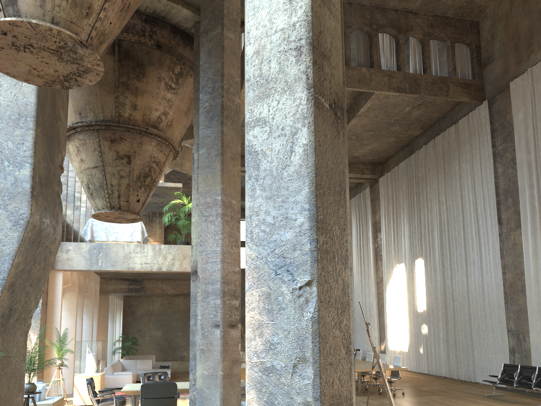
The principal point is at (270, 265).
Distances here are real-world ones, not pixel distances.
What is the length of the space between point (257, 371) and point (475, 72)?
52.5 feet

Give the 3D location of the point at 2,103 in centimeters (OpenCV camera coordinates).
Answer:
(-277, -168, 479)

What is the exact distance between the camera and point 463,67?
15010mm

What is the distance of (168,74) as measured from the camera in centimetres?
722

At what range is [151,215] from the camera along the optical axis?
2461cm

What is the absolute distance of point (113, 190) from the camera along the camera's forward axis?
7.38 m

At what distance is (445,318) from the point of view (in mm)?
16122

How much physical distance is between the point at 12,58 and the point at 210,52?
2170 millimetres

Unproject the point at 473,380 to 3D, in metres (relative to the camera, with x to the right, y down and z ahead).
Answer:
(6.34, 3.60, 14.52)

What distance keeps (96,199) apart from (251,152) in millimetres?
6226

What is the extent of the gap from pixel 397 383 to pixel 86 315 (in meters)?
10.9

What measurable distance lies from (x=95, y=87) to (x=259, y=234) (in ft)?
20.3

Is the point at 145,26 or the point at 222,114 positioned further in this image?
the point at 145,26

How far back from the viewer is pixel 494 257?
1378 centimetres

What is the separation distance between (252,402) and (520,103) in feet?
45.9

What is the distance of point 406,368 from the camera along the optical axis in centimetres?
1201

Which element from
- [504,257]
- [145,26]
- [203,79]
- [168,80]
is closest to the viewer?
[203,79]

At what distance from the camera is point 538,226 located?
12.1m

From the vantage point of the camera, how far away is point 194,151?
6678 mm

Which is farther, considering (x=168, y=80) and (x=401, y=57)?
(x=401, y=57)

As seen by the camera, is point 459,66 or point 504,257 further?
point 459,66

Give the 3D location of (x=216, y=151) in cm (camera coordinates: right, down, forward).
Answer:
(-55, -115, 468)

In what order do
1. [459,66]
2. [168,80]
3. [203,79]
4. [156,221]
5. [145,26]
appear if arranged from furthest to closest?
[156,221]
[459,66]
[168,80]
[145,26]
[203,79]
